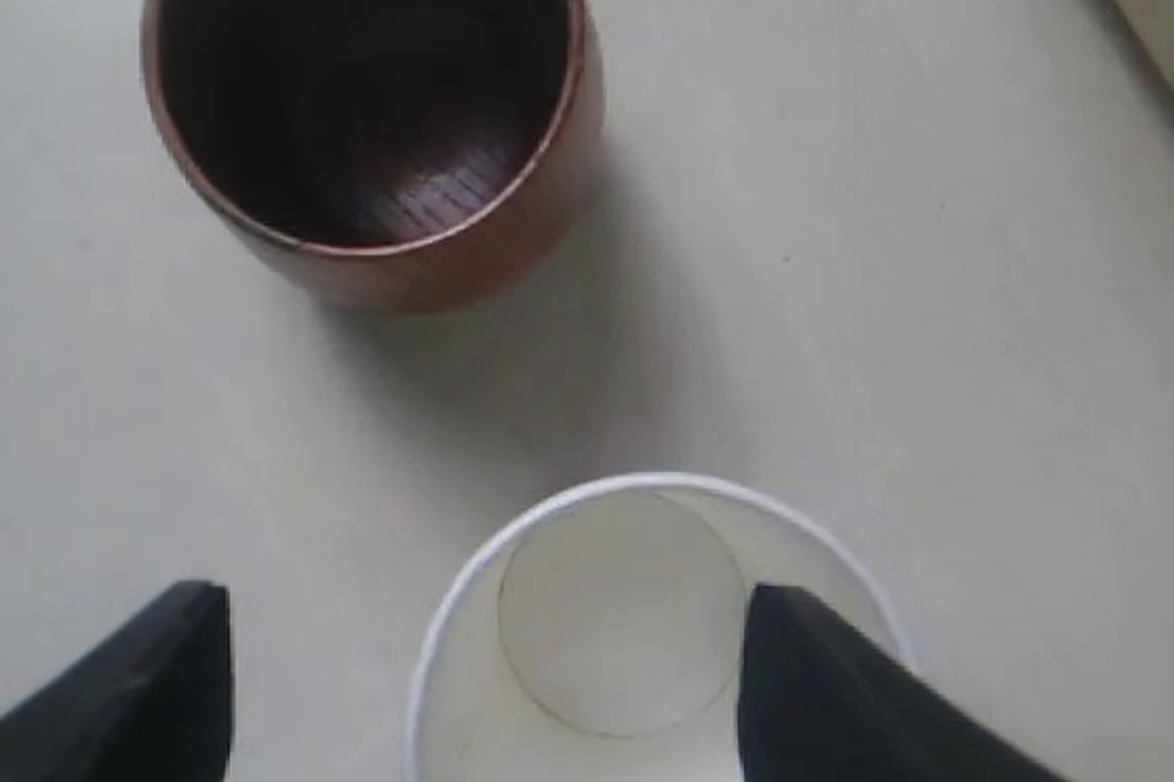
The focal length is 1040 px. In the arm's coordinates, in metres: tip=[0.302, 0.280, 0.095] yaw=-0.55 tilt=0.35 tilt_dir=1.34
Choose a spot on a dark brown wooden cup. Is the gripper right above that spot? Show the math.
Dark brown wooden cup: pixel (365, 108)
Going straight down, the gripper lands at: (539, 516)
Gap right in the image ≈ -0.038 m
Gap up in the image ≈ 0.085 m
Image right, in the arm's axes = (cos(yaw), sin(yaw)) = (cos(-0.55), sin(-0.55)) = (0.853, -0.523)
Image up, in the arm's axes = (-sin(yaw), cos(yaw)) = (0.523, 0.853)
Move = gap right * image right + gap up * image up = -0.038 * (0.853, -0.523) + 0.085 * (0.523, 0.853) = (0.012, 0.092) m
New position = tip + move = (0.302, 0.280) + (0.012, 0.092) = (0.314, 0.372) m
Length of the move = sqrt(0.012^2 + 0.092^2) = 0.093 m
Lined up (within 0.02 m)? 0.093 >= 0.02, so no
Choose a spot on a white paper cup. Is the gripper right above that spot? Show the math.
White paper cup: pixel (648, 761)
Going straight down, the gripper lands at: (539, 516)
Gap right in the image ≈ 0.023 m
Gap up in the image ≈ -0.047 m
Image right, in the arm's axes = (cos(yaw), sin(yaw)) = (cos(-0.55), sin(-0.55)) = (0.853, -0.523)
Image up, in the arm's axes = (-sin(yaw), cos(yaw)) = (0.523, 0.853)
Move = gap right * image right + gap up * image up = 0.023 * (0.853, -0.523) + (-0.047) * (0.523, 0.853) = (-0.005, -0.052) m
New position = tip + move = (0.302, 0.280) + (-0.005, -0.052) = (0.297, 0.228) m
Length of the move = sqrt((-0.005)^2 + (-0.052)^2) = 0.052 m
Lined up (within 0.02 m)? 0.052 >= 0.02, so no
